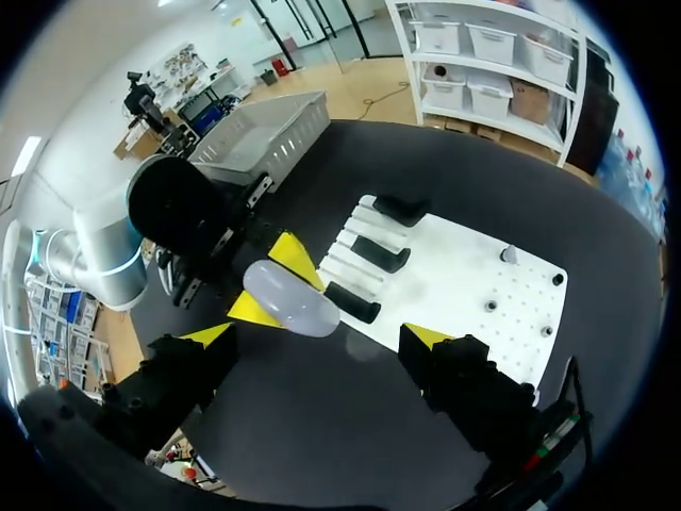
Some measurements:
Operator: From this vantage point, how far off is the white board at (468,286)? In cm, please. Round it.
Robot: 20 cm
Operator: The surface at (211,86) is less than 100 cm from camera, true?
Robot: No
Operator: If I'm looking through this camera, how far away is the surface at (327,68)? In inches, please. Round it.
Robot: 105 in
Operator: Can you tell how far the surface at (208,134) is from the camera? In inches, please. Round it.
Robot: 20 in
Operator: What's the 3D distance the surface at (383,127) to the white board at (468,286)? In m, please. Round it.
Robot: 0.32 m
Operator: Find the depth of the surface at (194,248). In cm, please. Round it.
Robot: 16 cm
